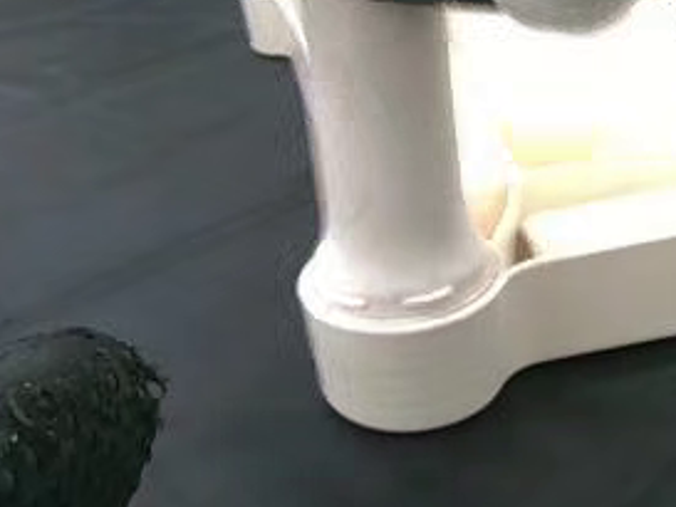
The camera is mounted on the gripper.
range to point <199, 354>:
28.8 centimetres
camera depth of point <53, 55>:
56.5 centimetres
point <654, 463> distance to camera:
22.6 centimetres
